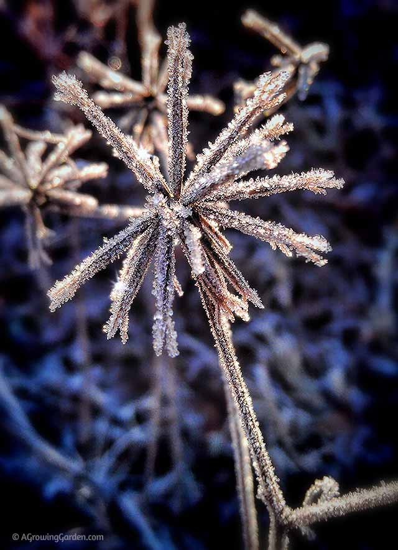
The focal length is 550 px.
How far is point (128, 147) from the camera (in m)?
0.075
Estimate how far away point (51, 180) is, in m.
0.108
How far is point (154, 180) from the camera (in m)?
0.076
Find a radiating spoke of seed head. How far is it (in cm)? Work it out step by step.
Position in the image: (177, 102)
Opposite edges: (177, 196), (180, 24)
Size in the image = √((180 − 177)² + (196 − 24)²) = 172 px
Physical size ≈ 2.3 cm
Depth = focal length × physical size / size in the image = 550 × 2.3 / 172 = 7.4 cm
